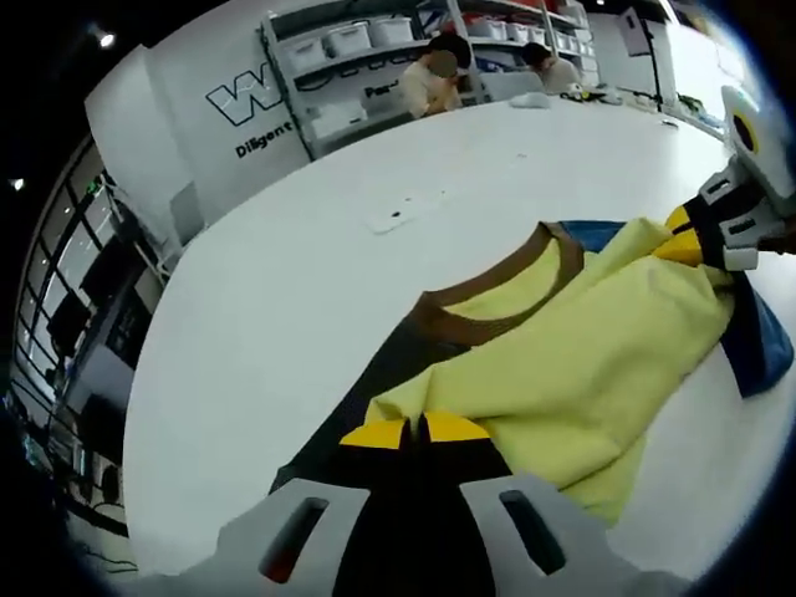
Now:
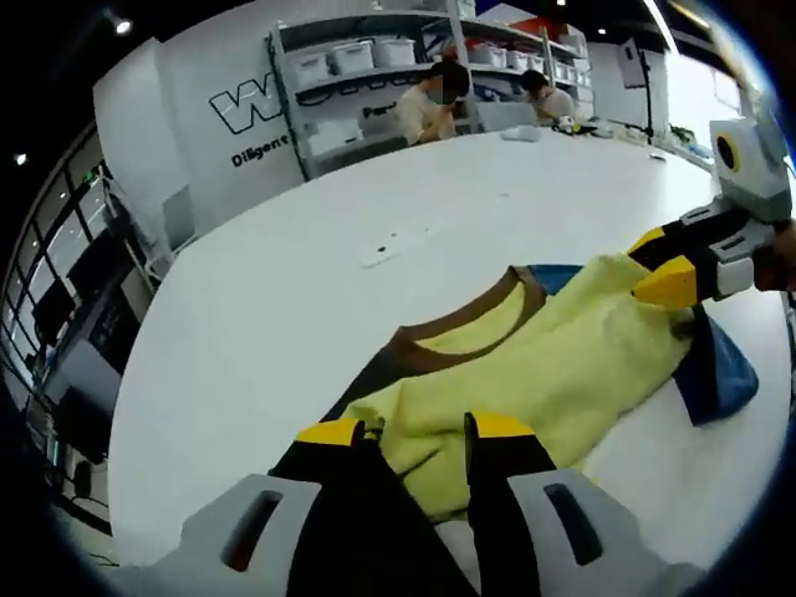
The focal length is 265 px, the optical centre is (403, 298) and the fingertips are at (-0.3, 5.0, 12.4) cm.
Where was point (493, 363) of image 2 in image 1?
[534, 334]
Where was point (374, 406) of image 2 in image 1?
[397, 402]
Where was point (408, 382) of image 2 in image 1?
[439, 367]
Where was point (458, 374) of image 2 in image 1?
[496, 350]
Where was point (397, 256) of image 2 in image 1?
[412, 221]
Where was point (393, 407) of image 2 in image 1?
[421, 400]
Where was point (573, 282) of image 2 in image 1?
[615, 243]
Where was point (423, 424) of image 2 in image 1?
[461, 409]
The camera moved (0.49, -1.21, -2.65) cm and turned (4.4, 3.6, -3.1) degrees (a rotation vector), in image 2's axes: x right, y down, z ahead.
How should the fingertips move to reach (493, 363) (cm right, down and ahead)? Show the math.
Same point in image 1: (534, 334)
Lens distortion: too large to triangulate
Estimated depth: about 13.8 cm
Right of the camera: about 5.0 cm
Down from the camera: about 3.6 cm
From the fingertips = (right, down, depth) - fingertips = (5.0, 3.6, 13.8) - (-0.3, 5.0, 12.4) = (5.3, -1.4, 1.4) cm
Between the fingers? no
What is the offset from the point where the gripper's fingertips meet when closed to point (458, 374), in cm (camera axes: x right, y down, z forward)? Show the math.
Same point in image 1: (496, 350)
Lens distortion: too large to triangulate
Estimated depth: about 14.4 cm
Right of the camera: about 3.1 cm
Down from the camera: about 4.4 cm
From the fingertips = (right, down, depth) - fingertips = (3.1, 4.4, 14.4) - (-0.3, 5.0, 12.4) = (3.4, -0.6, 2.0) cm
Between the fingers? no
